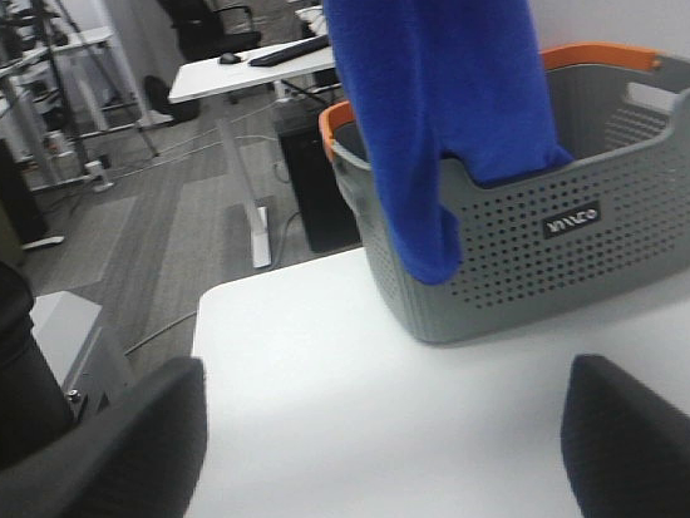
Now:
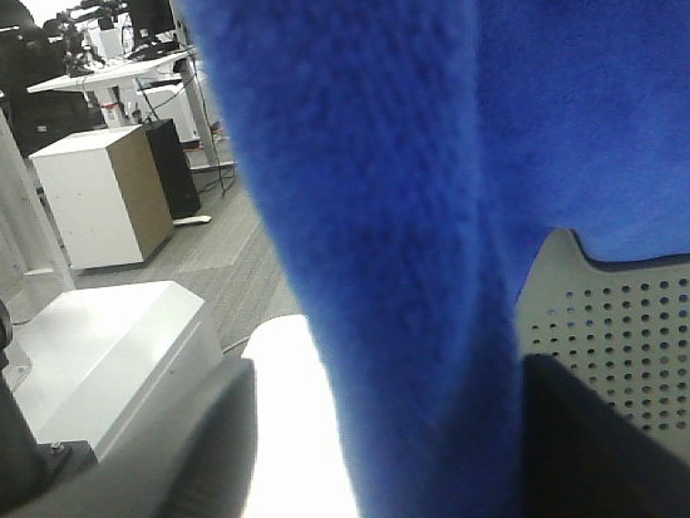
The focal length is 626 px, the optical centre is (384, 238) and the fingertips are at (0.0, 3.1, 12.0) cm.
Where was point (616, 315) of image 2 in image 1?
[494, 219]
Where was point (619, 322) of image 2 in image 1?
[496, 224]
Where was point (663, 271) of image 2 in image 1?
[518, 185]
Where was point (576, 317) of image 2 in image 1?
[470, 224]
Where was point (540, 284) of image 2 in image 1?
[445, 203]
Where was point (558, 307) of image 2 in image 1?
[458, 219]
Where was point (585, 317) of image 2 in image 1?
[475, 224]
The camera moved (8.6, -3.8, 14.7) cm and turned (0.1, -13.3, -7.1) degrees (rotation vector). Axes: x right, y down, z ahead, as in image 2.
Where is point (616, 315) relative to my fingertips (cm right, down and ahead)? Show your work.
In image 1: (494, 219)
Lens distortion: small
Without the rotation = (494, 219) rotated by (-0.1, 13.3, 7.1) degrees = (654, 243)
Disparity in y = 243 - 315 = -72 px
Pixels from centre = 243 - 238 = 5 px
Depth = (focal length * move down - pixels from centre * move ahead) / disparity = (626 * (-3.8) - 5 * 14.7) / (-72) = (-2378.8 - 73.5) / (-72) = -2452.3 / (-72) = 34.1 cm
Right of the camera = (x - centre x) * depth / focal length = (616 - 384) * 34.1 / 626 = 12.6 cm
Down from the camera = (y - centre y) * depth / focal length = (315 - 238) * 34.1 / 626 = 4.2 cm
From the fingertips = (right, down, depth) - fingertips = (12.6, 4.2, 34.1) - (0.0, 3.1, 12.0) = (12.6, 1.1, 22.1) cm
Would the fingertips close on that exact spot? no
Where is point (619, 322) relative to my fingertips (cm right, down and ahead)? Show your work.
In image 1: (496, 224)
Lens distortion: small
Without the rotation = (496, 224) rotated by (-0.1, 13.3, 7.1) degrees = (656, 249)
Disparity in y = 249 - 322 = -73 px
Pixels from centre = 249 - 238 = 11 px
Depth = (focal length * move down - pixels from centre * move ahead) / disparity = (626 * (-3.8) - 11 * 14.7) / (-73) = (-2378.8 - 161.7) / (-73) = -2540.5 / (-73) = 34.8 cm
Right of the camera = (x - centre x) * depth / focal length = (619 - 384) * 34.8 / 626 = 13.1 cm
Down from the camera = (y - centre y) * depth / focal length = (322 - 238) * 34.8 / 626 = 4.7 cm
From the fingertips = (right, down, depth) - fingertips = (13.1, 4.7, 34.8) - (0.0, 3.1, 12.0) = (13.1, 1.6, 22.8) cm
Would the fingertips close on that exact spot? no
